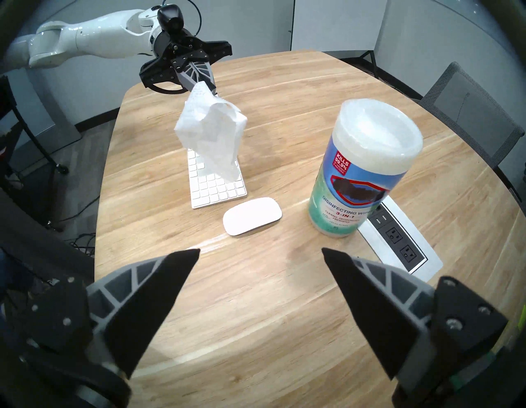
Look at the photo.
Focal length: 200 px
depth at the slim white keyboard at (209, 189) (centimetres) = 42
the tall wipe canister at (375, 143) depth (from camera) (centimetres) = 20
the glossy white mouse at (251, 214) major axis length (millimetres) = 113
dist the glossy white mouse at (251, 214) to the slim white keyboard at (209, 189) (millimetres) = 113
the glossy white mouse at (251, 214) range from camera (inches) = 15
